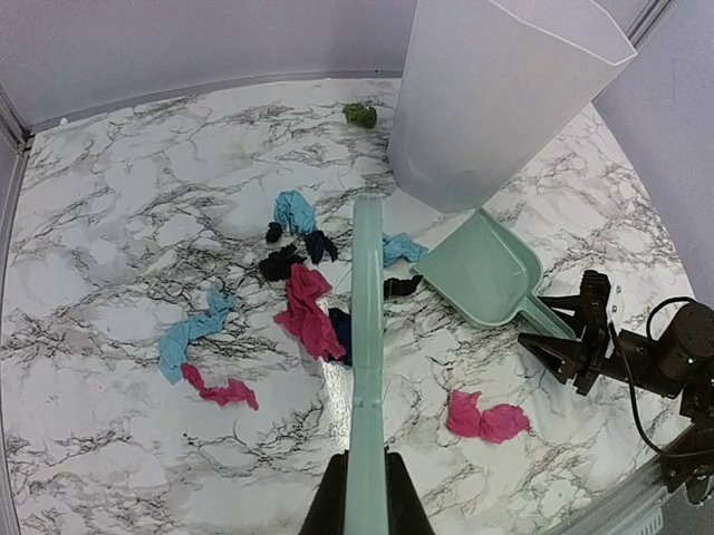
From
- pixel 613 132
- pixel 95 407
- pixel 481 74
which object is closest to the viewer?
pixel 481 74

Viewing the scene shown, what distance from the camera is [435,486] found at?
1.147 feet

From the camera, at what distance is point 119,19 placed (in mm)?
361

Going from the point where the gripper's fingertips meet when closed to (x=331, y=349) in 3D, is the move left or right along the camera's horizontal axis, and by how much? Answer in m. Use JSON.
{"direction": "left", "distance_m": 0.033}

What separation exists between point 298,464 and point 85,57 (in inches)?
24.43

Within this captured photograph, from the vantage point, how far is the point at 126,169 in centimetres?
42.8

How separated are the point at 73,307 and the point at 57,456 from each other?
0.174 meters

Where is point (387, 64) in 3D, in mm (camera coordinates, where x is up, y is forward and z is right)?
(366, 585, 41)

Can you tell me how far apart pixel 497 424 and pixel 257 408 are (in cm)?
25.8

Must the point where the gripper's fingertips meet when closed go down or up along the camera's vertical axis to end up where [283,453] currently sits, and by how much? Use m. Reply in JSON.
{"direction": "down", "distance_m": 0.124}

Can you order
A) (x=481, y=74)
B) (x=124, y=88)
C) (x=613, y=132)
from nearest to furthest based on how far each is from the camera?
1. (x=481, y=74)
2. (x=124, y=88)
3. (x=613, y=132)

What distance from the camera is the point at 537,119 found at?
301mm

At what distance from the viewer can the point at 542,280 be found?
472 millimetres

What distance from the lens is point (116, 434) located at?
1.020 ft

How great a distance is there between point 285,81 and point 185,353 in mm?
430

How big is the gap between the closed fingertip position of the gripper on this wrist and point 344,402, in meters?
0.289

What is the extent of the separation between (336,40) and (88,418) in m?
0.618

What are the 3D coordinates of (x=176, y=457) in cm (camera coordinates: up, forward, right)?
(-18.4, 31.7, -18.8)

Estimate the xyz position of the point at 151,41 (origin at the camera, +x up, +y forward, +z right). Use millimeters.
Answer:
(340, 416, -310)

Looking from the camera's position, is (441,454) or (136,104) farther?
(136,104)

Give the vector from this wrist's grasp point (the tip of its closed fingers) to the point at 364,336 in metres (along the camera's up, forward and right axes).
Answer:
(0.034, 0.023, -0.001)

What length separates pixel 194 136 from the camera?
1.525 feet

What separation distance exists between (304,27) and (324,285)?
1.304ft

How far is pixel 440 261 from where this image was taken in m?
0.451

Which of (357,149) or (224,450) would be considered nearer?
(224,450)

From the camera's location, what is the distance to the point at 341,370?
38.2 cm

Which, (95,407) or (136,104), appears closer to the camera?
(95,407)
